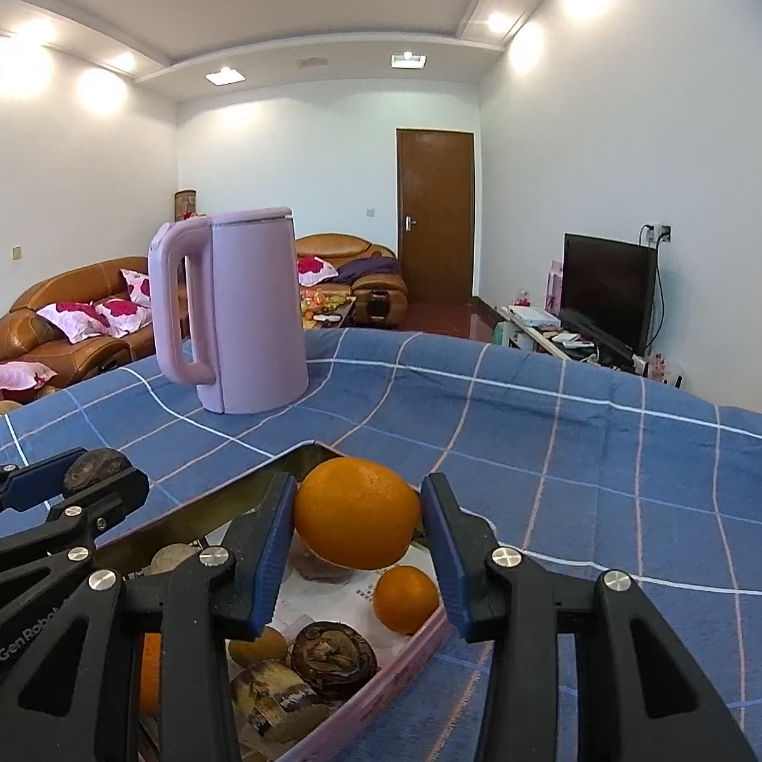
[request] Would a stick that only spans the distance from the camera to the tall pink kettle be long enough to touch the orange @ <356, 510> from the camera?
[reply] Yes
[request] Under the convention that brightness falls off with distance from the lens in a depth image, which object shows up more brightly, the orange @ <356, 510> or the tall pink kettle?
[reply] The orange
[request] To move the tall pink kettle farther from the frame's centre, would a left or right pan of the camera help?
[reply] Right
[request] If the tall pink kettle rested centered on top of the orange @ <356, 510>, would it hide the orange @ <356, 510> from a camera looking straight down?
[reply] Yes
[request] To describe the tall pink kettle compared to the orange @ <356, 510> in real life, which word is inaccurate, bigger or smaller?
[reply] Smaller
